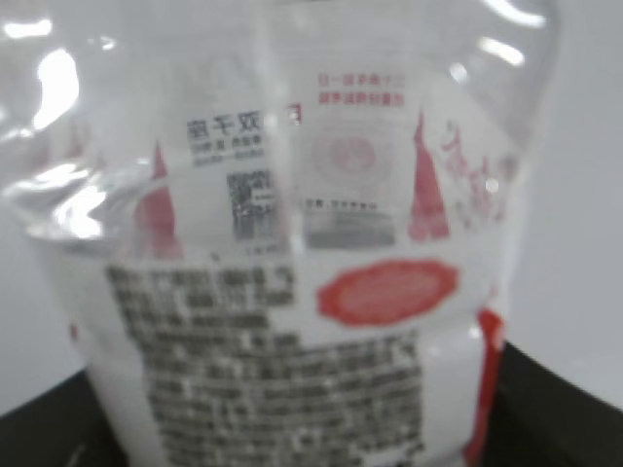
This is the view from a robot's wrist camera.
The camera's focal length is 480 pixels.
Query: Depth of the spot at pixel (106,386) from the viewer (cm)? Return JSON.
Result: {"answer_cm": 7.6}
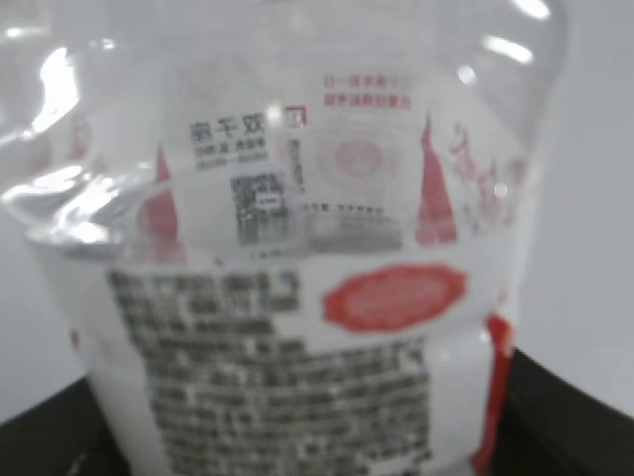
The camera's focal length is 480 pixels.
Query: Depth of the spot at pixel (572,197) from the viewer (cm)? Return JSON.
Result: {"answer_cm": 30.0}
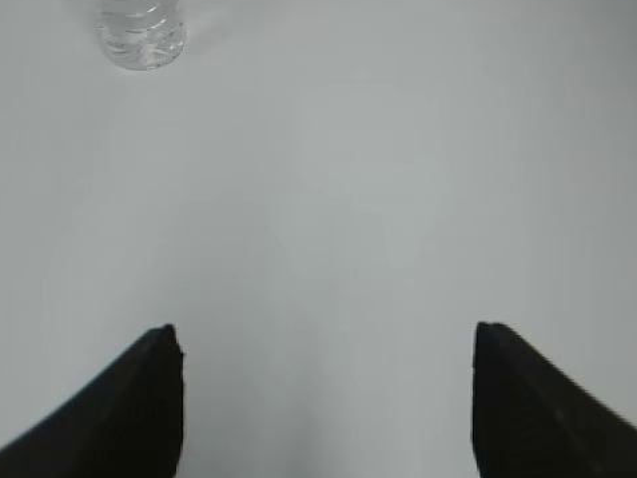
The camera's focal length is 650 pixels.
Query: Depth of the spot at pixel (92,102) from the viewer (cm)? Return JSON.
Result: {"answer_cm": 46.5}
